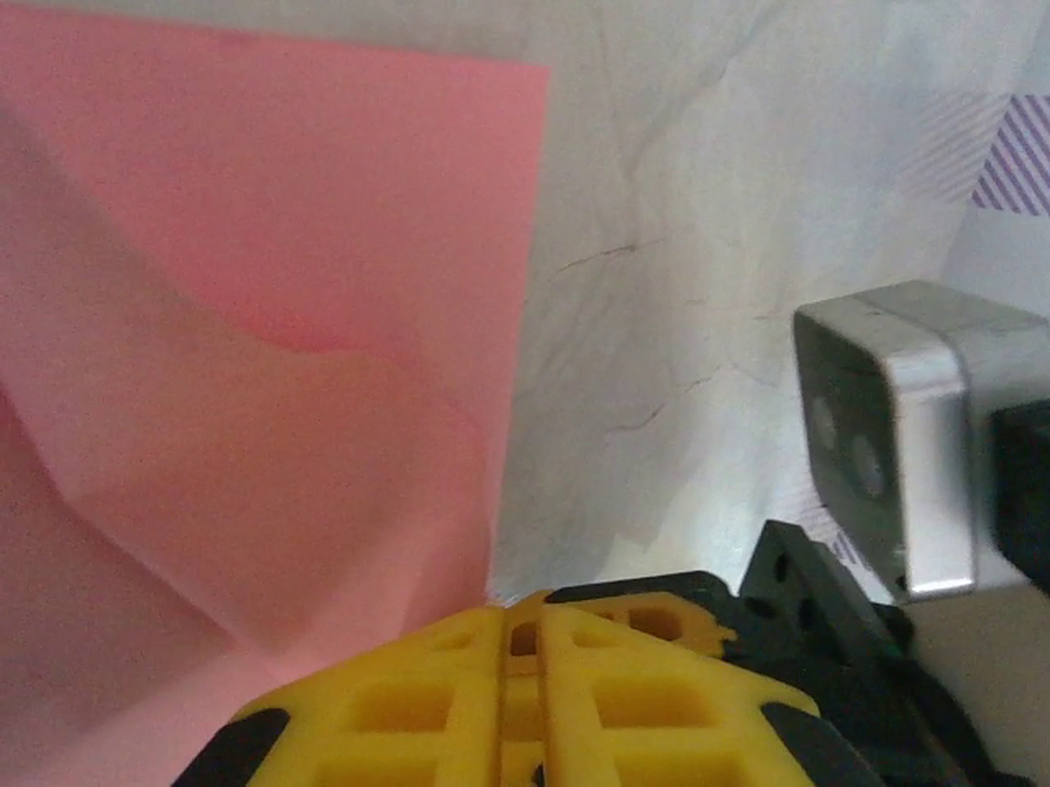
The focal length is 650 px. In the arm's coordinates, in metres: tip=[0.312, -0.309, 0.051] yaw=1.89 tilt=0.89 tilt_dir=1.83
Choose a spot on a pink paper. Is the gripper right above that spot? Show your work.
Pink paper: at (264, 250)
Going straight down, the gripper lands at: (387, 553)
Error right in the image ≈ -0.012 m
Error up in the image ≈ 0.056 m
Image right, in the arm's axes = (cos(yaw), sin(yaw)) = (cos(1.89), sin(1.89)) = (-0.314, 0.949)
Image up, in the arm's axes = (-sin(yaw), cos(yaw)) = (-0.949, -0.314)
Move = error right * image right + error up * image up = -0.012 * (-0.314, 0.949) + 0.056 * (-0.949, -0.314) = (-0.049, -0.029) m
New position = tip + move = (0.312, -0.309) + (-0.049, -0.029) = (0.263, -0.338) m
Length of the move = sqrt((-0.049)^2 + (-0.029)^2) = 0.057 m
Lined up (within 0.02 m)? 0.057 >= 0.02, so no
